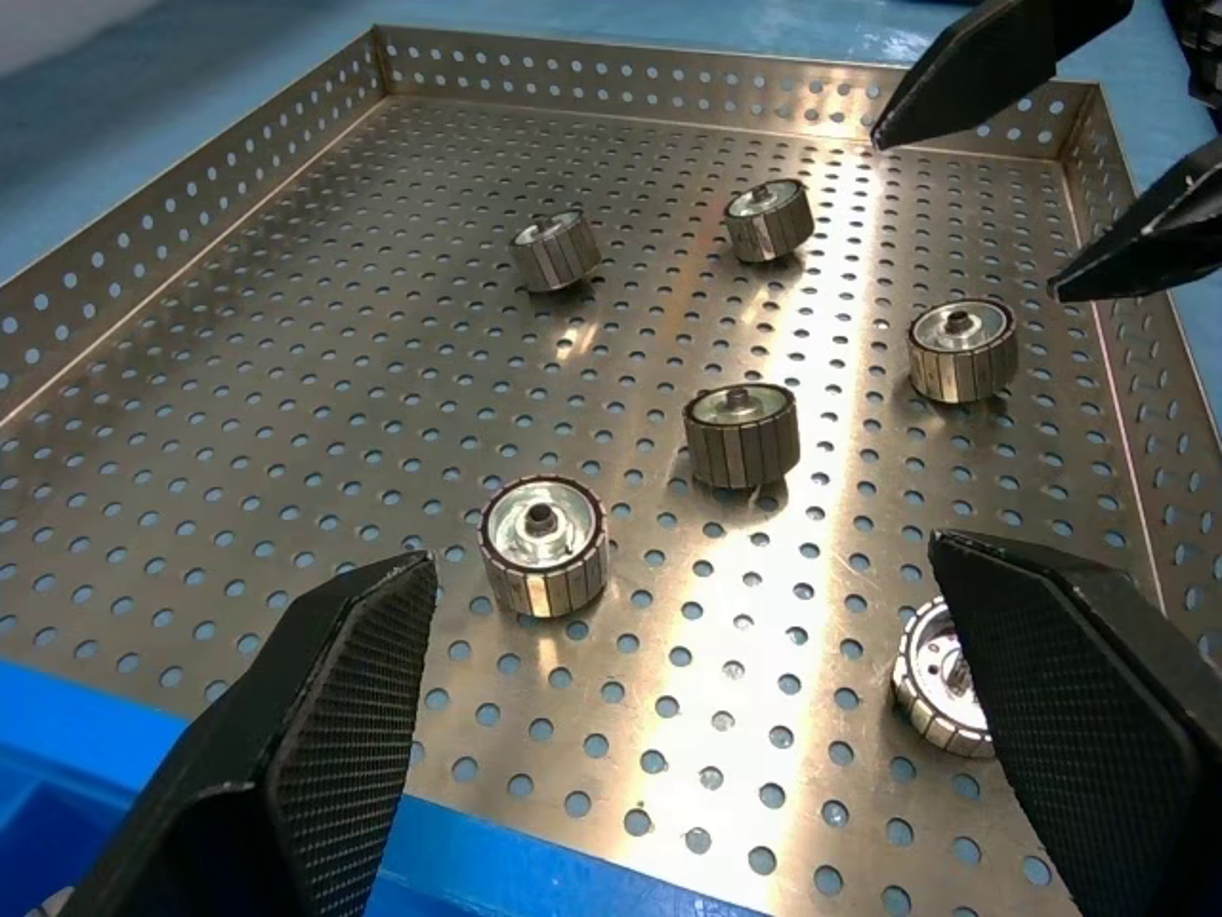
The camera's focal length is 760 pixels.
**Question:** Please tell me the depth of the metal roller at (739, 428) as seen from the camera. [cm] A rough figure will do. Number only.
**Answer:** 23

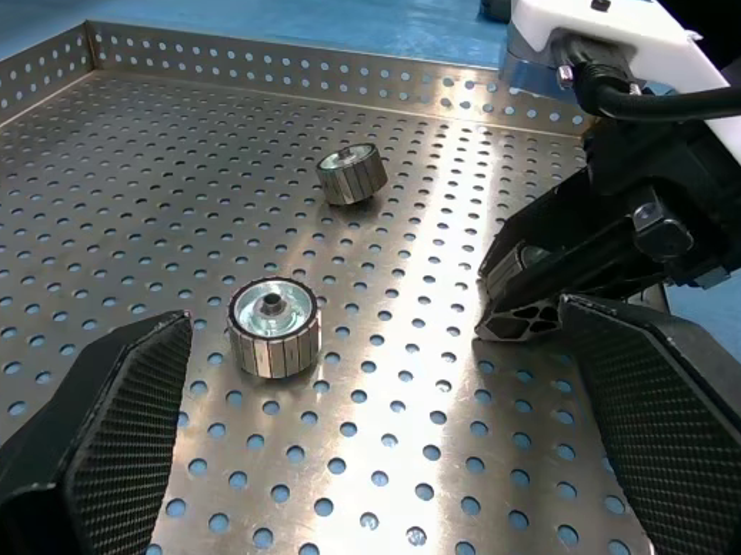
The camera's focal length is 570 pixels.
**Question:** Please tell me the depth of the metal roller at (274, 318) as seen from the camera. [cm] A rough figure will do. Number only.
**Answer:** 21

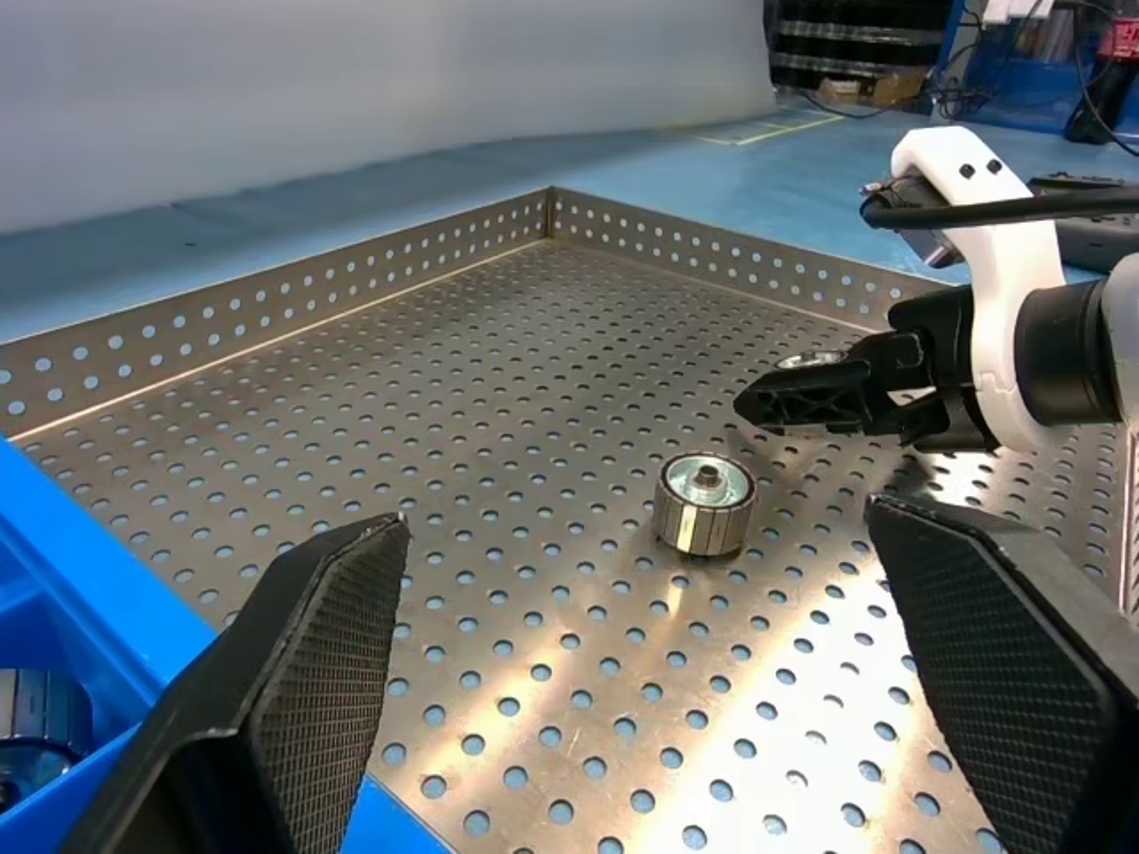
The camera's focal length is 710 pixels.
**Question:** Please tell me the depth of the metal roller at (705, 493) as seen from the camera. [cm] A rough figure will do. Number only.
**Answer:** 25

